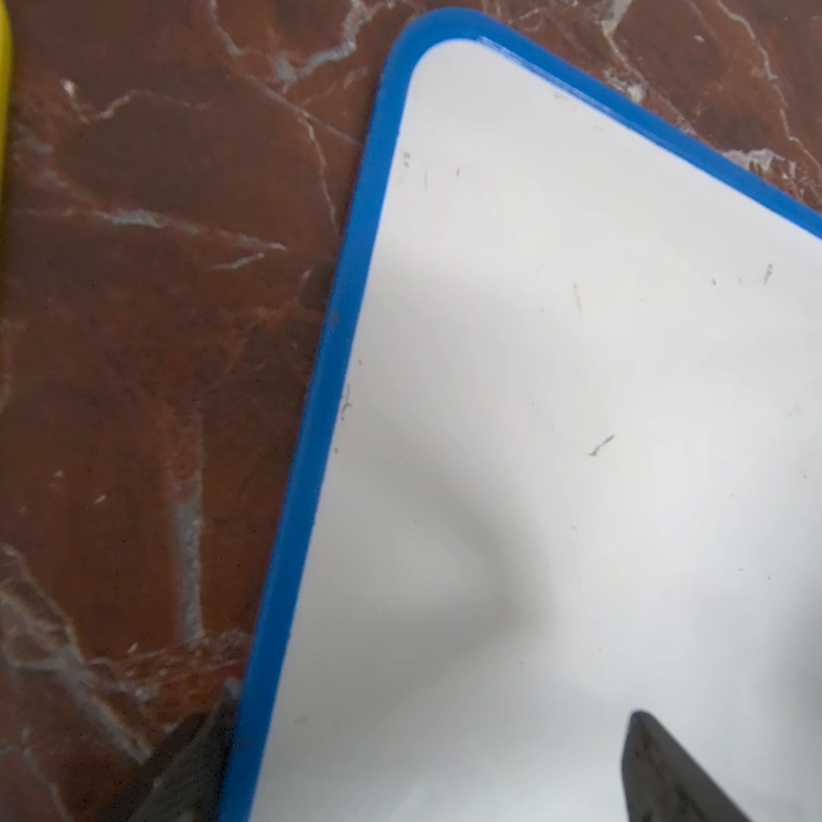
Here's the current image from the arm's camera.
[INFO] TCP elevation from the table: 0.6 inches
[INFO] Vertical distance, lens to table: 4.2 inches
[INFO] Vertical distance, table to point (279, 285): 0.0 inches
